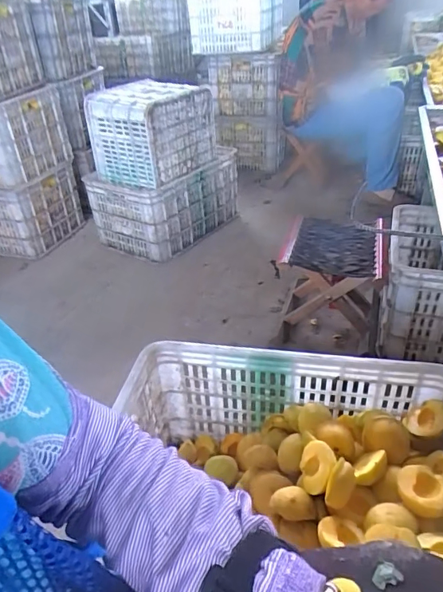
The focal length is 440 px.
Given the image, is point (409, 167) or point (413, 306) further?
point (409, 167)

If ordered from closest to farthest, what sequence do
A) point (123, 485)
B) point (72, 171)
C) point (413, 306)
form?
point (123, 485) < point (413, 306) < point (72, 171)

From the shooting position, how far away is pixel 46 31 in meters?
1.578

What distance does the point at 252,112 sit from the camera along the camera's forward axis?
210.2 centimetres

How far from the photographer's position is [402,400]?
750 mm

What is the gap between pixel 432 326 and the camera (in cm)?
103.5

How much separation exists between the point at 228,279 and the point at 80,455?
1.207 meters

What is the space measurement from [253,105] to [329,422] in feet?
5.748

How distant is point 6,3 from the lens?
55.85 inches

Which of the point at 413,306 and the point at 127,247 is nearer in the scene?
the point at 413,306

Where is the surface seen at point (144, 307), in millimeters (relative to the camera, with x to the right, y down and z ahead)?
(-239, 36, 1382)

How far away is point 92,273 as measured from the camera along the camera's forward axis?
1566 millimetres

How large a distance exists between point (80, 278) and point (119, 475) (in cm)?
132.9

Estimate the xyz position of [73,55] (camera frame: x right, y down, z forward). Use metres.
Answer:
(-0.581, -0.944, 1.747)

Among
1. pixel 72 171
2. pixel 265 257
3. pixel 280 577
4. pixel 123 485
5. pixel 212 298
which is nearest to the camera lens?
pixel 280 577

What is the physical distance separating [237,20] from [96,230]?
3.576 feet

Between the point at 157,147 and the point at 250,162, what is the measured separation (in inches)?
39.14

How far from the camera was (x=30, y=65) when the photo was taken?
152.9cm

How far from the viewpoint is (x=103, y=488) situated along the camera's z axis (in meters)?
0.292

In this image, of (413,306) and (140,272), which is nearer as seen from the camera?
(413,306)

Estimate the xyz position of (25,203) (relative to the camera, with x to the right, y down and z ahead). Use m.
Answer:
(-0.698, -0.330, 1.579)

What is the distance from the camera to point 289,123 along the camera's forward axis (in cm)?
198.4

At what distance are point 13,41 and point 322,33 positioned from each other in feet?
3.690
